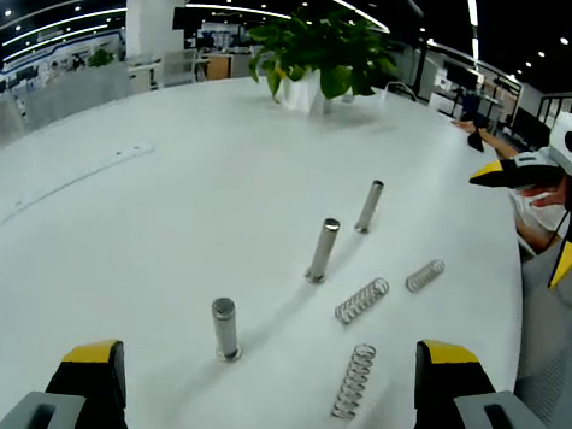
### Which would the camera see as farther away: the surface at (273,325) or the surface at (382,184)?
The surface at (382,184)

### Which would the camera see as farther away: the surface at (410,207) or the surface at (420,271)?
The surface at (410,207)

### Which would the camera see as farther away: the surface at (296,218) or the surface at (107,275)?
The surface at (296,218)

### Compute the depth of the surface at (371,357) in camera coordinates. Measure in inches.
Approx. 6.1 inches

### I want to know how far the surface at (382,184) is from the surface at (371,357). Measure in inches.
Approx. 6.1 inches

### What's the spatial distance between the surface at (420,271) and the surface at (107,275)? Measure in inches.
Approx. 11.3 inches

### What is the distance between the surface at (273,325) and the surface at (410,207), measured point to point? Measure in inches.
Approx. 10.0 inches

